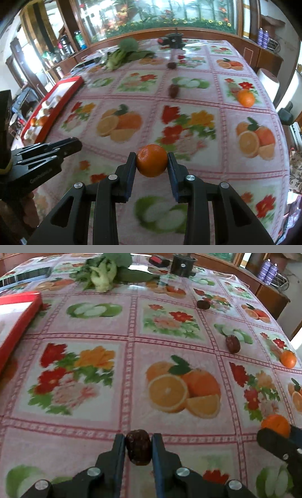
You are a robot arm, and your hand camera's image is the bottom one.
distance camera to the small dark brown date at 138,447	107 millimetres
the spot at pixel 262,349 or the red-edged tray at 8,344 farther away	the spot at pixel 262,349
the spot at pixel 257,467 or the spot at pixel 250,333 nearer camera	the spot at pixel 257,467
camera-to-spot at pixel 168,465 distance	82 millimetres
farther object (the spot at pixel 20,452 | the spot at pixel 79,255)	the spot at pixel 79,255
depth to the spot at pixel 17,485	88 millimetres
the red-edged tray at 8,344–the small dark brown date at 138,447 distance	183 millimetres
